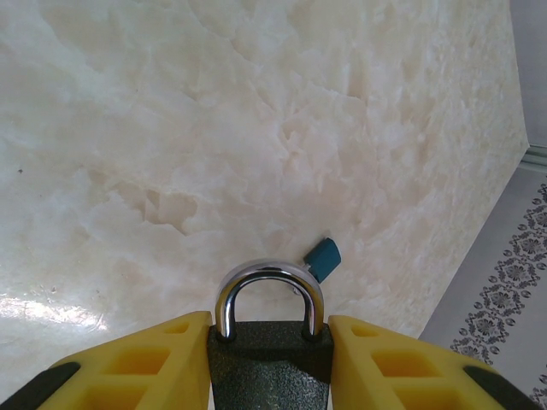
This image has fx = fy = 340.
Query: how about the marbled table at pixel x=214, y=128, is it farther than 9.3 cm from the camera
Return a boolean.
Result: true
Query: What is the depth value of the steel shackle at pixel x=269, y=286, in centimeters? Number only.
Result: 32.0
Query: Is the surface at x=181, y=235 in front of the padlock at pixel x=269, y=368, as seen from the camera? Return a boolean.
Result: false
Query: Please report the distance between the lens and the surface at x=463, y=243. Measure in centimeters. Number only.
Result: 61.4
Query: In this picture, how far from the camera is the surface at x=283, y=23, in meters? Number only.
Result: 0.235
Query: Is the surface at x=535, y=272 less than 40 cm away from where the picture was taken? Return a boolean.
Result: false
